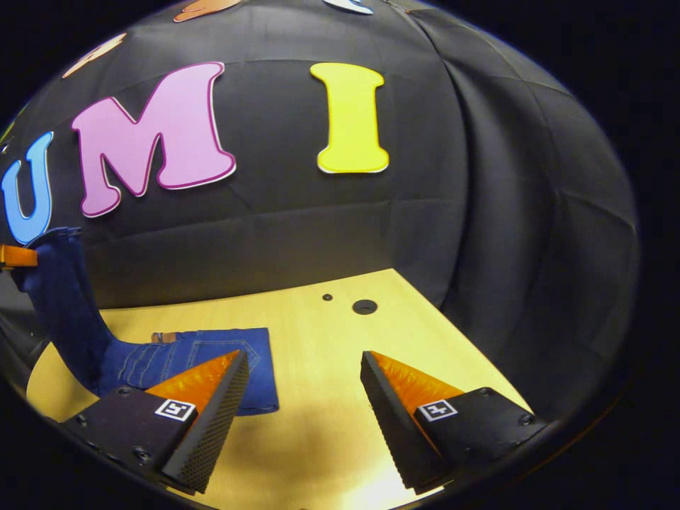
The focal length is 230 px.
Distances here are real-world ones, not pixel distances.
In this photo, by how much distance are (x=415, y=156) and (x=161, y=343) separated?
2.412 feet

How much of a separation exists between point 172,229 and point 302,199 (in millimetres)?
277

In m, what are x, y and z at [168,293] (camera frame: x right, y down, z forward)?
(-0.421, 0.110, 0.439)

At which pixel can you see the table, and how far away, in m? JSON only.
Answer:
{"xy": [329, 353], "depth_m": 0.351}

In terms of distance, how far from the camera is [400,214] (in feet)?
1.731

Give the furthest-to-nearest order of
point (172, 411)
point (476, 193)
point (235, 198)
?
point (476, 193), point (235, 198), point (172, 411)

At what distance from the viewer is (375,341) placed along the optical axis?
37.2 centimetres

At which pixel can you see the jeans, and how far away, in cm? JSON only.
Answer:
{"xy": [199, 356], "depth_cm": 30.6}

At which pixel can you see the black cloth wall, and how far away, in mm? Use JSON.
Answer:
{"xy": [286, 234], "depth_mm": 460}

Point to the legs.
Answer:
[66, 312]

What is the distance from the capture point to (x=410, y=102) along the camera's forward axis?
1.342 feet

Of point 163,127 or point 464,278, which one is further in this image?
point 464,278

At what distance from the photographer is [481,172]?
0.501m

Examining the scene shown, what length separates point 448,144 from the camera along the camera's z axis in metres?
0.483

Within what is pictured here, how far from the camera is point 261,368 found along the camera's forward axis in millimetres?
303

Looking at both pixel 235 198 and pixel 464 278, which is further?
pixel 464 278

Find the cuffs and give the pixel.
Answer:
[56, 237]

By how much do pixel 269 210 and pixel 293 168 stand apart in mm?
105

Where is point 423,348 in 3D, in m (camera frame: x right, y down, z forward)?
(0.151, 0.177, 0.342)

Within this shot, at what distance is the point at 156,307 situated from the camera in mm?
447

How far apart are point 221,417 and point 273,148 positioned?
1.440ft

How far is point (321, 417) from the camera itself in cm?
23.2
